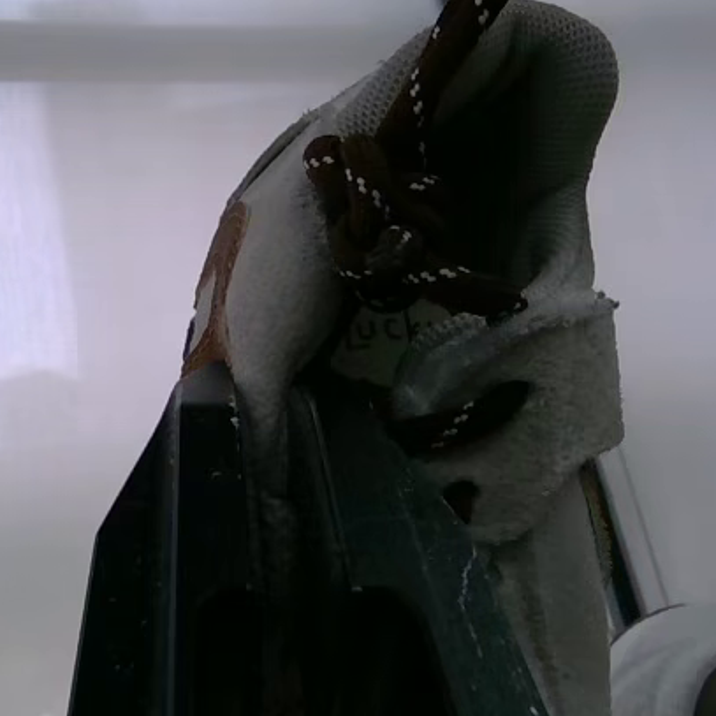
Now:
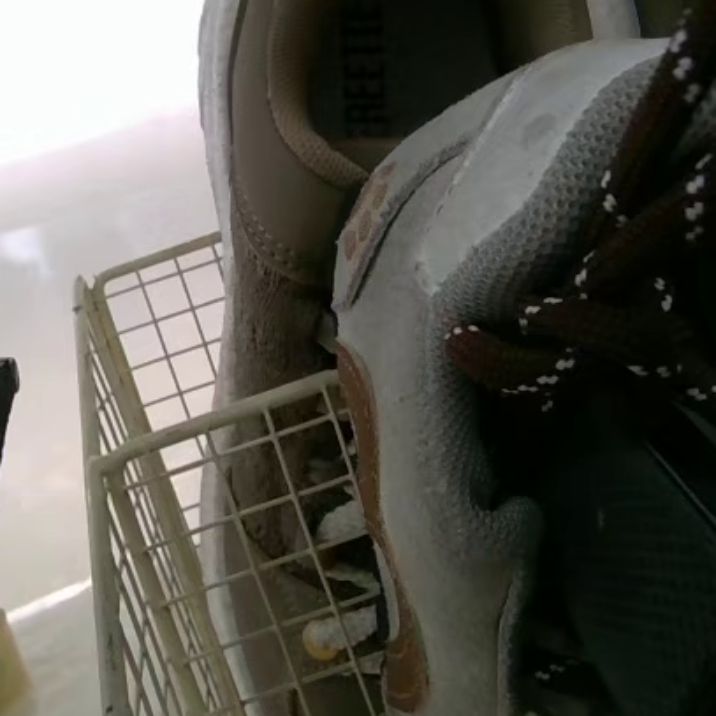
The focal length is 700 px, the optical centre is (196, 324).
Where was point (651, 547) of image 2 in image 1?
on the gripper
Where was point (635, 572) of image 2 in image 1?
on the gripper
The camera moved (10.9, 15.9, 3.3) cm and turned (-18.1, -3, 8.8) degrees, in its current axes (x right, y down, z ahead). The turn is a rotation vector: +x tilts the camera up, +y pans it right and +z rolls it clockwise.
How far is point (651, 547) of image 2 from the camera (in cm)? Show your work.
Match in image 1: it moves with the camera, so can't triangulate
Depth: about 6.8 cm
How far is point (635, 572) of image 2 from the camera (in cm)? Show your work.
Match in image 1: it moves with the camera, so can't triangulate
Depth: about 6.9 cm
